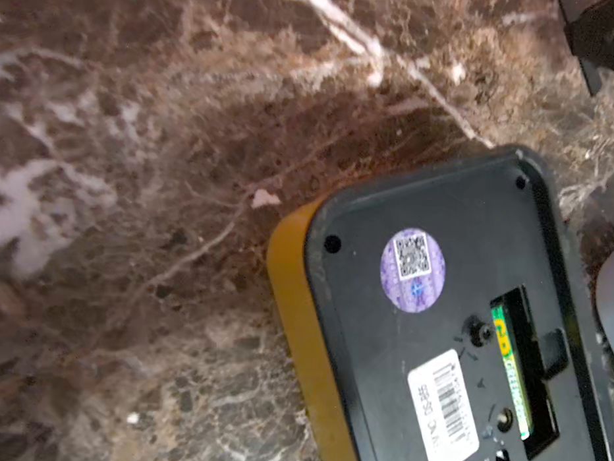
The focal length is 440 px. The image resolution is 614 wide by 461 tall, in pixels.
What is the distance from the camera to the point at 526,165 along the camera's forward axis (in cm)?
14.4

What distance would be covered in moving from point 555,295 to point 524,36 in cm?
12.6

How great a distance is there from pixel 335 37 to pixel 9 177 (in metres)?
0.107

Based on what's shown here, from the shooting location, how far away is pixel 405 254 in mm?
129

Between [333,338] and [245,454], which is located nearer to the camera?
[333,338]

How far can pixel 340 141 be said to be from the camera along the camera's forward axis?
16.6cm

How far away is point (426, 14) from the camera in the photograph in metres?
0.184

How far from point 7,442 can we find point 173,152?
8.2 centimetres

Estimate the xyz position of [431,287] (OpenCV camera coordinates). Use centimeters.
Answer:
(3.9, 1.6, 13.1)

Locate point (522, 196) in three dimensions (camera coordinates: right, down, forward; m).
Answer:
(0.077, -0.012, 0.146)

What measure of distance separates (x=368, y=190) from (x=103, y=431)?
95mm

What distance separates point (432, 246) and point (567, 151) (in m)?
0.128

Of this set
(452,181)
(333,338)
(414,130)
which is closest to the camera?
(333,338)

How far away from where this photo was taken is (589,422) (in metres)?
0.147

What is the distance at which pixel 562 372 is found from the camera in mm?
146

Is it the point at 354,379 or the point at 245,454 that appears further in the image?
the point at 245,454

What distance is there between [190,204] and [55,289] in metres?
0.040

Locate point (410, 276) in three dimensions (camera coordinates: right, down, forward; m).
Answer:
(0.031, 0.013, 0.129)

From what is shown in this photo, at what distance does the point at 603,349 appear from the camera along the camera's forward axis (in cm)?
20.3

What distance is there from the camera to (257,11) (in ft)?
0.527

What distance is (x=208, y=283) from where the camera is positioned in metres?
0.147

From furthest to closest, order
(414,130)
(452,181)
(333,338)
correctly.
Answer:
1. (414,130)
2. (452,181)
3. (333,338)
